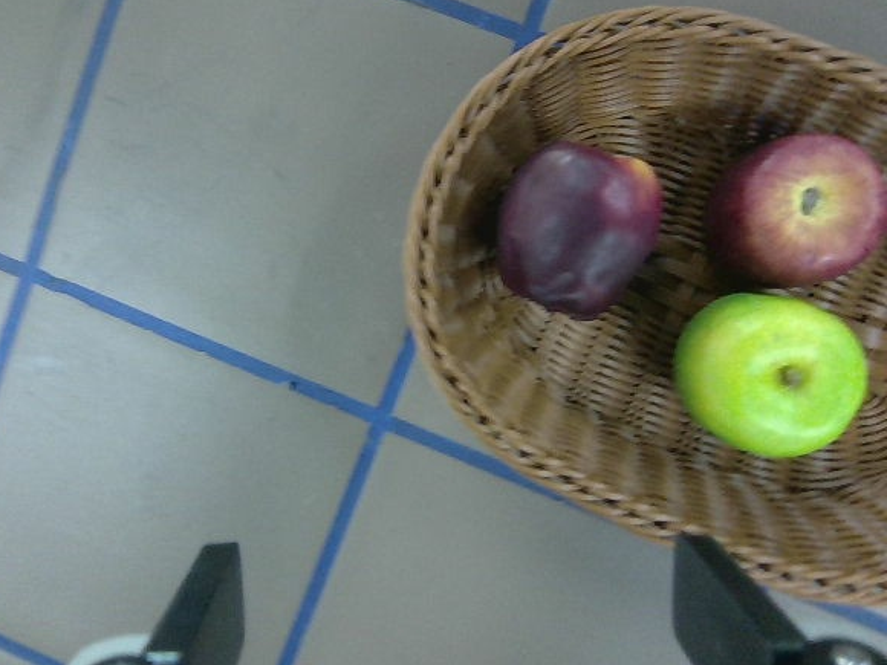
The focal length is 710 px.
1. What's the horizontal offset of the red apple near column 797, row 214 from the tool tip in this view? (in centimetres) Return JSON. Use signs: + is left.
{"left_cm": -16.3}
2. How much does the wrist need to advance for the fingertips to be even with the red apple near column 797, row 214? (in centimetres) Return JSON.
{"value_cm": 16.5}
